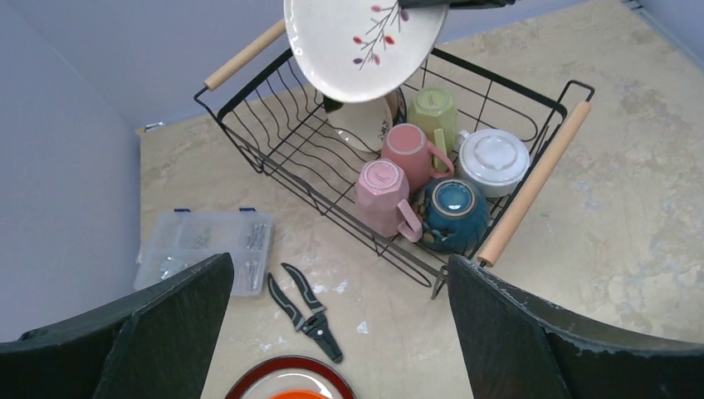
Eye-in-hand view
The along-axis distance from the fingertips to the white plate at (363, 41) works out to 31.1 cm.
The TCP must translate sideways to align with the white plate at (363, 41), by 1.4 cm right.
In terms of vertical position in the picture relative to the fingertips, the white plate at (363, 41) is further up.
